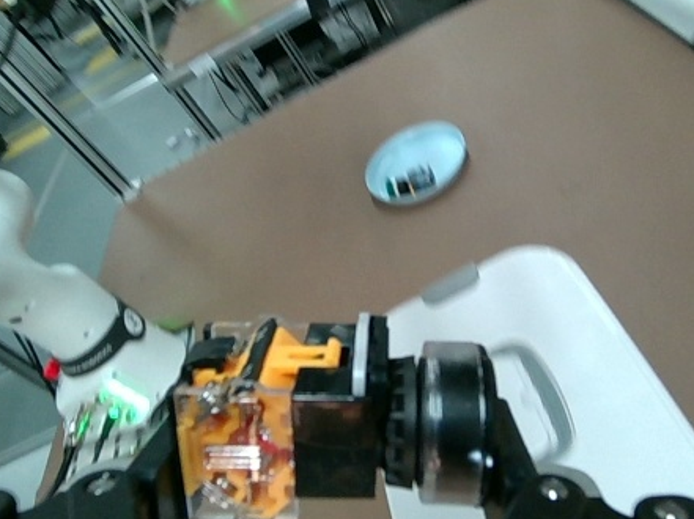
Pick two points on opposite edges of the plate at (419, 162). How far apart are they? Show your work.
Physical span ≈ 18.3 cm
Edges: (369, 188), (465, 140)
Apparent span = sqrt((465 - 369)^2 + (188 - 140)^2) = 107 px
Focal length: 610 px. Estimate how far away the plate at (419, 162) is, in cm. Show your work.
Distance = focal length * physical span / apparent span = 610 * 18.3 / 107 = 104.3 cm
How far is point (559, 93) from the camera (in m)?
1.039
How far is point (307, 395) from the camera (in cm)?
12.6
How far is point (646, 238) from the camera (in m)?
0.761
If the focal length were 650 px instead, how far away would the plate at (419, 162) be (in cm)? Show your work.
Distance = focal length * physical span / apparent span = 650 * 18.3 / 107 = 111.2 cm
